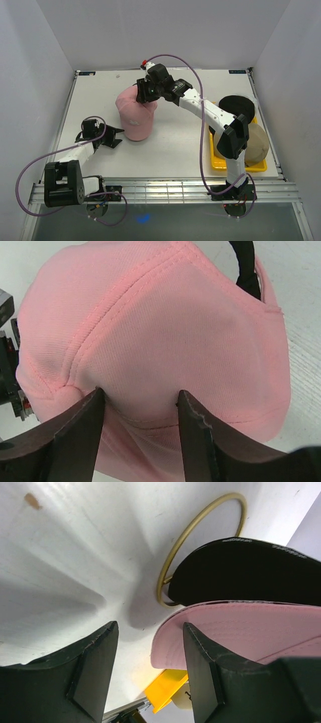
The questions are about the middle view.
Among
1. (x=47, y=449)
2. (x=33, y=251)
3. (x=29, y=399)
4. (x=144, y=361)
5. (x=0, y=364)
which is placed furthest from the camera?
(x=33, y=251)

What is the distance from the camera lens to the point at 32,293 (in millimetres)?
153

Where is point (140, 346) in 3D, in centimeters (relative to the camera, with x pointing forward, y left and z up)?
(13.8, 1.0, 0.7)

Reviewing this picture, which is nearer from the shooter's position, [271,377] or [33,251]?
[271,377]

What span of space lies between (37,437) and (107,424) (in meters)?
0.070

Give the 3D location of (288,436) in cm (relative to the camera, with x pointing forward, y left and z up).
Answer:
(32.6, -14.9, -8.7)

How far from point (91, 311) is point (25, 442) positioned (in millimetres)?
73

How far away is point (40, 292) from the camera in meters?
0.148

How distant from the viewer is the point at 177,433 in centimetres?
15.7

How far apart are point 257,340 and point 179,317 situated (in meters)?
0.051

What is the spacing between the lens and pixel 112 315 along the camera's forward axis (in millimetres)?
132

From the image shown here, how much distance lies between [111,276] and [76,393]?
0.206 ft

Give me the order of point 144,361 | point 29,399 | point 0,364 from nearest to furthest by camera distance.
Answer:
point 144,361
point 29,399
point 0,364

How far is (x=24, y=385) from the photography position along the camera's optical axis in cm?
15.7

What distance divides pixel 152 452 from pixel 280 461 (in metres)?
0.127

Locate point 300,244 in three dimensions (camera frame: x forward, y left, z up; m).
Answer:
(0.326, -0.161, 0.134)

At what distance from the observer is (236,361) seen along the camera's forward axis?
155 mm

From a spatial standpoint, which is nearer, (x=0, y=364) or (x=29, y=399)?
(x=29, y=399)

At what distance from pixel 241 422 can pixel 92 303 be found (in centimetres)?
10.7

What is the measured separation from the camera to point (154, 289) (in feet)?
0.442

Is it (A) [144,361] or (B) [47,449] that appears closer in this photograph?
(B) [47,449]

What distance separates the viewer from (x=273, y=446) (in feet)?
1.089

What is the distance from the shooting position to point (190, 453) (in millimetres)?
102
